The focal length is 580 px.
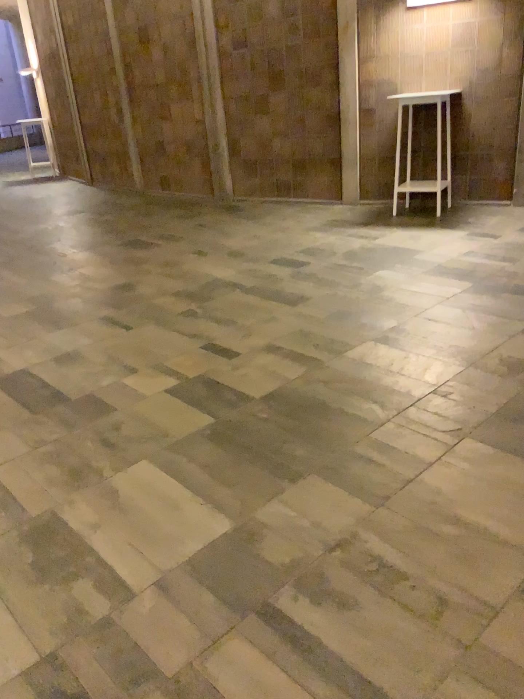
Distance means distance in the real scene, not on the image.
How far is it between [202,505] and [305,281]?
264 cm

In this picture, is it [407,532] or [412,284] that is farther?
[412,284]

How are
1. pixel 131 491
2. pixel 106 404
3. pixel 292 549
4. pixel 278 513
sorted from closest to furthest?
pixel 292 549 → pixel 278 513 → pixel 131 491 → pixel 106 404

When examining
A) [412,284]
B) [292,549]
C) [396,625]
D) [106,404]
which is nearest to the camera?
[396,625]

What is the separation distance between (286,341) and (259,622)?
1969 mm

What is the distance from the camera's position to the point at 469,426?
8.02 feet

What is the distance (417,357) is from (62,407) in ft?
6.06

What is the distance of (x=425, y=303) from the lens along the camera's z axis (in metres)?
3.82

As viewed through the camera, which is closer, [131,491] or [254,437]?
[131,491]

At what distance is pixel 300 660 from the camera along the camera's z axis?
4.93ft

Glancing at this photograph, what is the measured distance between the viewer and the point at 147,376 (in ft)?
10.3

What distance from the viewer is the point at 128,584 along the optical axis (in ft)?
5.90

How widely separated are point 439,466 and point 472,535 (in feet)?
1.24

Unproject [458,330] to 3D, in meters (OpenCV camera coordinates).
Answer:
(1.14, -0.07, 3.35)

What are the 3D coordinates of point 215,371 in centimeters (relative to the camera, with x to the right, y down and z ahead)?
(-24, 16, 313)

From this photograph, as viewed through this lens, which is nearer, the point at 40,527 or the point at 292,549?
the point at 292,549

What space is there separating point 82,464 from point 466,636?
1.59m

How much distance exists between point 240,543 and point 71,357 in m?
1.98

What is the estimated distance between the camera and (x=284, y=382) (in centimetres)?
295

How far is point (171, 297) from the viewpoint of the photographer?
4.36 meters

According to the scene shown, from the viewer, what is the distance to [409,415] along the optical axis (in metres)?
2.57

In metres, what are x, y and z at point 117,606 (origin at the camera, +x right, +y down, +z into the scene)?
(-0.43, 0.79, 1.73)

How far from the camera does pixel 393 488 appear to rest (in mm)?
2109
